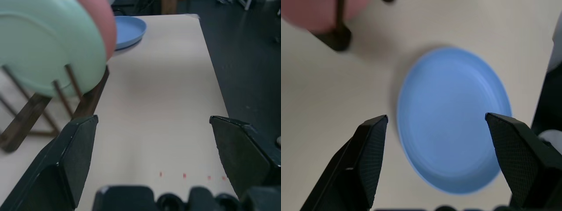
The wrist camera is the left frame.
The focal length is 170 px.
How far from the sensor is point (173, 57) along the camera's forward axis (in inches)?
15.08

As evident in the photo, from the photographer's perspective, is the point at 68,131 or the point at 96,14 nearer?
the point at 68,131

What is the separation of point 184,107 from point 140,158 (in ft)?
0.36

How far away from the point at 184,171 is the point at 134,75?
0.20 meters

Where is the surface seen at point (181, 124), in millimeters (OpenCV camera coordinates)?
(59, 27, 255)

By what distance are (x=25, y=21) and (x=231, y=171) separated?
244 mm

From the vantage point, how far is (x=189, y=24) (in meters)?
0.50

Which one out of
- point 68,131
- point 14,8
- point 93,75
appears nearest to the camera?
point 68,131

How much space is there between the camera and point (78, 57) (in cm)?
22.5

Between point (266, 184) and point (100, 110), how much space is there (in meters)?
0.25

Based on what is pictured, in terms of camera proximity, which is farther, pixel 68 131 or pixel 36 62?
pixel 36 62

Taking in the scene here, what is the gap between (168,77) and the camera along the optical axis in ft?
1.10

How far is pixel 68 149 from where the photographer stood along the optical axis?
0.06 meters

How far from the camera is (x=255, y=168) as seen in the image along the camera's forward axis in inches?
2.60

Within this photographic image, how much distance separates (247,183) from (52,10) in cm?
22.9

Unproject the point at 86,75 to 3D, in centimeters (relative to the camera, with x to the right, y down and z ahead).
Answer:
(-7.7, -4.4, 24.7)

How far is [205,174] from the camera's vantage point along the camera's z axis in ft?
0.66

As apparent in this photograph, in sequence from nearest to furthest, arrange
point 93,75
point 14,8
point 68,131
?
point 68,131 < point 14,8 < point 93,75

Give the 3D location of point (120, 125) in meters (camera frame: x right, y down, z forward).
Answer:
(-0.029, 0.029, 0.260)

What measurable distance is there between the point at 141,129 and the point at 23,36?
0.19 meters

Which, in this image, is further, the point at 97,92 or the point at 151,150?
the point at 97,92

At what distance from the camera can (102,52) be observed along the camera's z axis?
0.769ft

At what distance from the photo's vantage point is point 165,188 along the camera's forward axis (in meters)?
0.19
